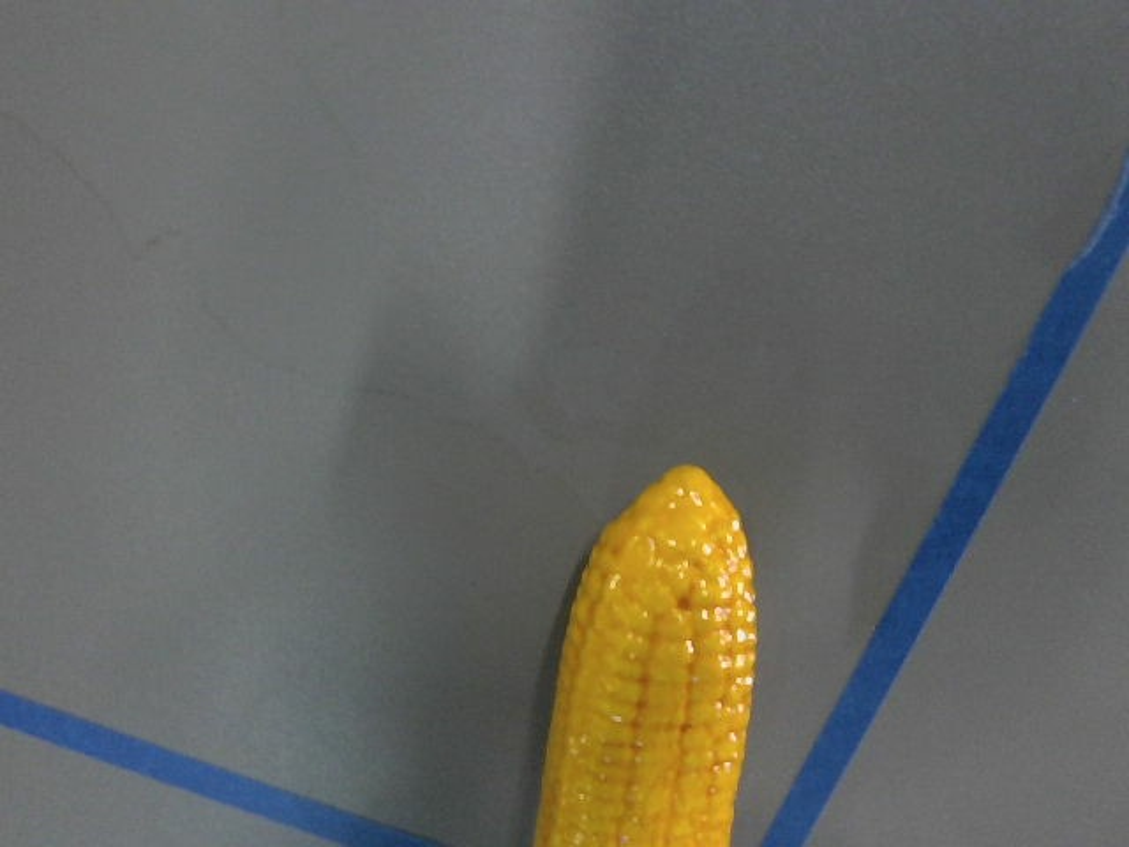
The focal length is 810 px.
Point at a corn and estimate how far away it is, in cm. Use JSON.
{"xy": [653, 706], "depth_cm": 15.8}
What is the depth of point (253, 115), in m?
0.17
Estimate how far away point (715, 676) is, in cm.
15.8
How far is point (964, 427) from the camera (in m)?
0.18
